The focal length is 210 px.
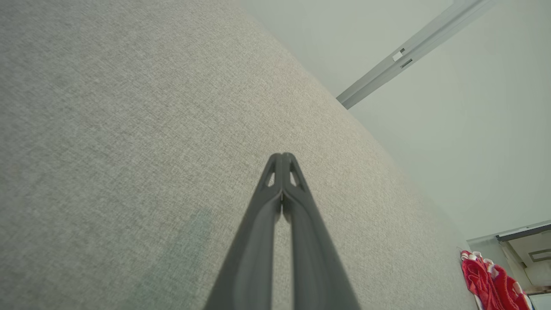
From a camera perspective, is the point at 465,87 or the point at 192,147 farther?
the point at 465,87

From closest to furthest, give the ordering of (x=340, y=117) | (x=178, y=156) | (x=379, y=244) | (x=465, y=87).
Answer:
(x=178, y=156)
(x=379, y=244)
(x=340, y=117)
(x=465, y=87)

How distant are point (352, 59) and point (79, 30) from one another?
0.654 m

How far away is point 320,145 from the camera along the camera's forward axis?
250mm

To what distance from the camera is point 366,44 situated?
598 millimetres

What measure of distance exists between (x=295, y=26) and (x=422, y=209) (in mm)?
559

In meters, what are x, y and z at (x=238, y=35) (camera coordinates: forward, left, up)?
(0.259, 0.045, 0.140)

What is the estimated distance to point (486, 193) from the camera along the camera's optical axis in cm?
77.3

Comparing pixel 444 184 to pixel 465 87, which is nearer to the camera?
pixel 465 87

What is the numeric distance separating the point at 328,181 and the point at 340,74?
1.825 ft

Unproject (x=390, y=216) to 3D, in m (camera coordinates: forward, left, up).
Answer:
(0.275, -0.152, -0.088)

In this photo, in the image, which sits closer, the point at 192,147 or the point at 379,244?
the point at 192,147

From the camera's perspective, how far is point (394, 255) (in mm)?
239

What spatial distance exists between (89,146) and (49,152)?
0.017m

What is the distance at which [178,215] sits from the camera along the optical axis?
12.4 centimetres

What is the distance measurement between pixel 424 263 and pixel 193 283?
12.01 inches

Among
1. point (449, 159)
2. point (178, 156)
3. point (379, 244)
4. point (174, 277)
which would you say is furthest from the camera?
point (449, 159)

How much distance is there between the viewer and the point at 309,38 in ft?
2.046

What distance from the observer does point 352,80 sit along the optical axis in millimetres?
686

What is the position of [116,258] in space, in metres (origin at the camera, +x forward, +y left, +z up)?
(0.099, 0.077, -0.053)

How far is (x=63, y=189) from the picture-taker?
0.319ft

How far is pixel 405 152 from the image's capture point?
2.552 ft

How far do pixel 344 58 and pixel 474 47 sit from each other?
327mm
